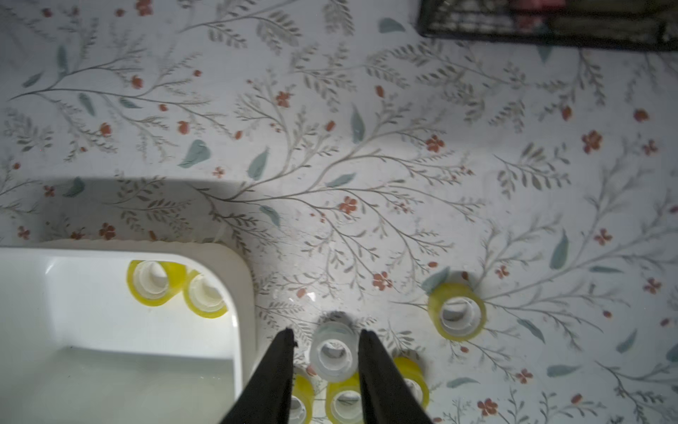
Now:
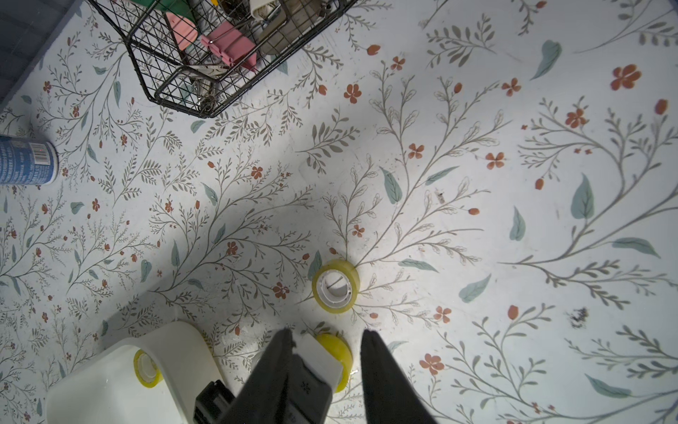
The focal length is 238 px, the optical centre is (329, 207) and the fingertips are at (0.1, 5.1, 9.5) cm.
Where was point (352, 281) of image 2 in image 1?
[482, 317]
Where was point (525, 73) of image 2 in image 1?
out of view
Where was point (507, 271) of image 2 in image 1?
[594, 369]
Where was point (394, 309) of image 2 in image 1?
[486, 353]
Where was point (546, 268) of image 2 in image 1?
[621, 381]
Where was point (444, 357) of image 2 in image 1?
[500, 407]
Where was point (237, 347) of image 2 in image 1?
[290, 308]
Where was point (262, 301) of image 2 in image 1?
[353, 280]
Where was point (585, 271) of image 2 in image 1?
[643, 395]
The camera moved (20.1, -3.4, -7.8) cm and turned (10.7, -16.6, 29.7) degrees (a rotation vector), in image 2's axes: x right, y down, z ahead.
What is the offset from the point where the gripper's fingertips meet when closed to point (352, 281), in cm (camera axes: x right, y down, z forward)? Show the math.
Same point in image 1: (482, 317)
Lens distortion: small
With the camera's turn undone = (482, 317) rotated by (-10.7, 16.6, -29.7) degrees = (699, 265)
Parallax in x = 699 - 352 = 347 px
Pixels from centre = 699 - 329 = 370 px
Depth = (focal length * move right - pixels from centre * move ahead) / parallax = (238 * 20.1 - 370 * (-7.8)) / 347 = (4783.8 - (-2886)) / 347 = 7669.8 / 347 = 22.1 cm
Right of the camera ≈ 2.1 cm
Down from the camera ≈ 6.4 cm
From the fingertips = (right, down, depth) - fingertips = (2.1, 6.4, 22.1) - (0.1, 5.1, 9.5) = (2.0, 1.3, 12.6) cm
Is that point where the fingertips would close? no
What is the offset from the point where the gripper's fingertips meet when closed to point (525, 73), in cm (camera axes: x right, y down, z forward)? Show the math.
Same point in image 1: out of view, so can't triangulate
Estimated depth ≈ 18.8 cm
Right of the camera ≈ 15.7 cm
Down from the camera ≈ -9.9 cm
From the fingertips = (right, down, depth) - fingertips = (15.7, -9.9, 18.8) - (0.1, 5.1, 9.5) = (15.6, -15.0, 9.3) cm
Is that point where the fingertips would close? no
